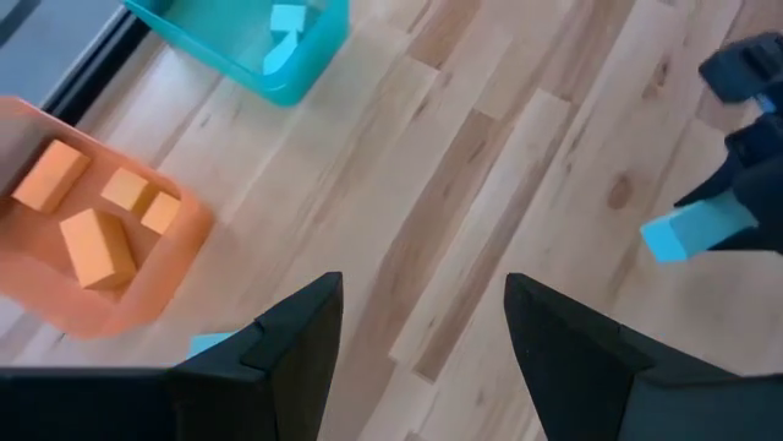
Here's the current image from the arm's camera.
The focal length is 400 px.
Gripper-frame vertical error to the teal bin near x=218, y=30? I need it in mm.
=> 103 up
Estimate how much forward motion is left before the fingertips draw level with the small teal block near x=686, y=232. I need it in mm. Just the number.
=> 157
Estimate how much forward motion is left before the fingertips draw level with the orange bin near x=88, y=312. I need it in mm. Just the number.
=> 180
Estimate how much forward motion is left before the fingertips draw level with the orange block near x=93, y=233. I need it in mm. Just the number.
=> 198
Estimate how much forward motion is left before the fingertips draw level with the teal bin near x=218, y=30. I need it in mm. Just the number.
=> 333
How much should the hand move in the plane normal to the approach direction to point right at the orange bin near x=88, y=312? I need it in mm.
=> 261 left and 123 down
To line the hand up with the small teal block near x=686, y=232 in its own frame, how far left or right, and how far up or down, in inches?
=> 7.5 right and 1.7 down
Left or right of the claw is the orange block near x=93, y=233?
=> left
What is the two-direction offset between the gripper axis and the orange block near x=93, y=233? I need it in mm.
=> 254 left and 60 down
